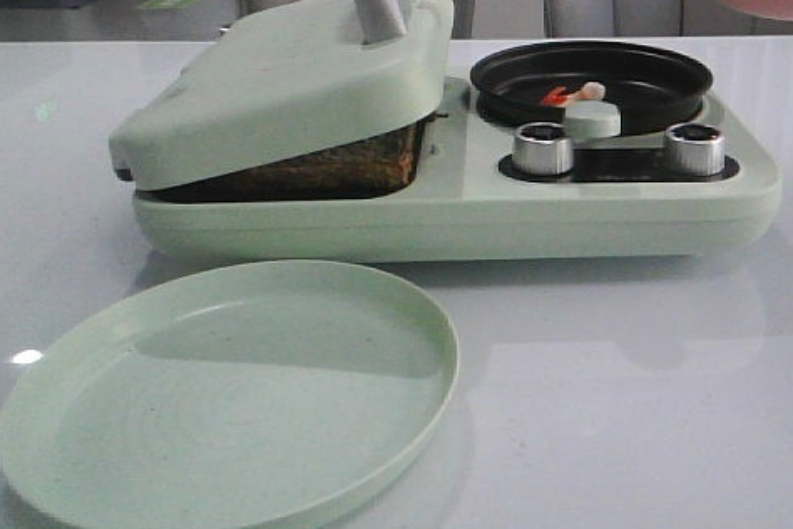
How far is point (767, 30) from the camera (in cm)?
135.7
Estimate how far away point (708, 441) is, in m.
0.346
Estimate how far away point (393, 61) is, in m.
0.406
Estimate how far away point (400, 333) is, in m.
0.406
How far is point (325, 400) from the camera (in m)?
0.358
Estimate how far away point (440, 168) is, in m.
0.468
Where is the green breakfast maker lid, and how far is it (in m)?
(308, 82), 0.406 m
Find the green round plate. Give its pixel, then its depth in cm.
(225, 404), 35.6 cm
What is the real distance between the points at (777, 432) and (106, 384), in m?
0.297
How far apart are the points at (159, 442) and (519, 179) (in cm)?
21.4
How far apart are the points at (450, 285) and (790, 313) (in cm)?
18.5
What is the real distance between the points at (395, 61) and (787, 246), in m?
0.264
